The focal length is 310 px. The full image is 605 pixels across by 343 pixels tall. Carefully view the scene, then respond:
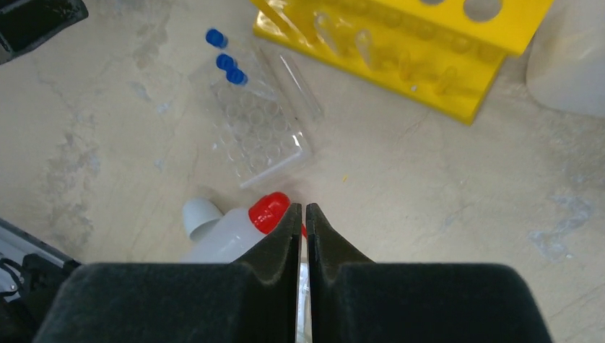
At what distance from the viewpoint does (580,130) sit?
0.252 m

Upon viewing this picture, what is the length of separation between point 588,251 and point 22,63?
2.330 feet

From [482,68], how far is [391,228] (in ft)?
0.533

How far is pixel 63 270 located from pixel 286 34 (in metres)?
0.454

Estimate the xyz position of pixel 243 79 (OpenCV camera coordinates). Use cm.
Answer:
(-4.8, -7.5, 25.7)

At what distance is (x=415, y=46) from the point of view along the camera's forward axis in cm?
27.5

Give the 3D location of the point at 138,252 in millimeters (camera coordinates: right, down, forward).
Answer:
(-215, 106, 408)

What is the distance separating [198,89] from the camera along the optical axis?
36.3 cm

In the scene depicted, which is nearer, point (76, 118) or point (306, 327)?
point (306, 327)

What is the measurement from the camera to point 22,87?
0.456 metres

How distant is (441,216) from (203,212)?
241 mm

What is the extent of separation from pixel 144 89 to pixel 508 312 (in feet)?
1.424

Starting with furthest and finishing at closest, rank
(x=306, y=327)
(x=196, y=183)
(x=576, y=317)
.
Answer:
(x=196, y=183) > (x=306, y=327) > (x=576, y=317)

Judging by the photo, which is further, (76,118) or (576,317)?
(76,118)

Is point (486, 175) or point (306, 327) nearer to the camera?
point (486, 175)

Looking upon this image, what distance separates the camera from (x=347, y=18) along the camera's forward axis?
0.292 metres

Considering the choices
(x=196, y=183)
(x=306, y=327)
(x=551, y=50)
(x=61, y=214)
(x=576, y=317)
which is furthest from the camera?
(x=61, y=214)

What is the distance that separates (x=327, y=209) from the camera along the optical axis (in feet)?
1.063

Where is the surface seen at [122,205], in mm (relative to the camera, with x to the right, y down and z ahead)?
(-238, 45, 412)

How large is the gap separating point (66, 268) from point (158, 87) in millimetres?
303

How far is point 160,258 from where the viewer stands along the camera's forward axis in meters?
0.398

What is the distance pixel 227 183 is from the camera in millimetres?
359

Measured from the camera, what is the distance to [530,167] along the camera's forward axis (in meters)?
0.265
